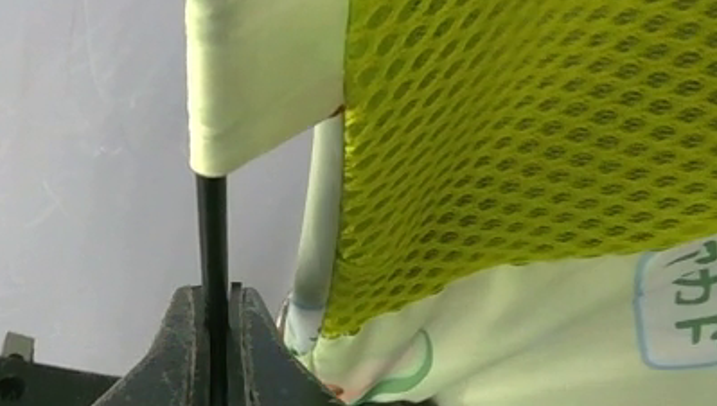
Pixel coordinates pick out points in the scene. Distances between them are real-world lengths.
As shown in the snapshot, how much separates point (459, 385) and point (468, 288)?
2.5cm

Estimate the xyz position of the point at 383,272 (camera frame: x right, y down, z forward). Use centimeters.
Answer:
(0.4, 1.4, 16.1)

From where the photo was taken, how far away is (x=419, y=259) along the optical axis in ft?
0.54

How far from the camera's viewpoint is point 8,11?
53.5 centimetres

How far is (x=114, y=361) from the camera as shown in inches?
27.04

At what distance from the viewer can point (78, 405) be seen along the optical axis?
0.20 m

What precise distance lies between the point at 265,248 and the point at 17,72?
0.26 metres

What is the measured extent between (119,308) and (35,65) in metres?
0.23

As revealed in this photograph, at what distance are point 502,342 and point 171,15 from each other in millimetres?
490

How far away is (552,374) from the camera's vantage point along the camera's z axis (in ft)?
0.61

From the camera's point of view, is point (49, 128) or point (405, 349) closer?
point (405, 349)

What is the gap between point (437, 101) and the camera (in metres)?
0.14

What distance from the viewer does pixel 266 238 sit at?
0.69 meters

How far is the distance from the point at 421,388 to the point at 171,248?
52.5 centimetres

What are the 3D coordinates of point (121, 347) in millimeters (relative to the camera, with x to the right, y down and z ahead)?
(-218, 133, 685)

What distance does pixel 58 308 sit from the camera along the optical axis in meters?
0.64

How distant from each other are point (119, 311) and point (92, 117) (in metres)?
0.18

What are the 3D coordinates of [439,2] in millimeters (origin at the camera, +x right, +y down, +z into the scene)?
(12, -31, 123)

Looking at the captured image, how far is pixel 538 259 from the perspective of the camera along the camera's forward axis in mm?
175
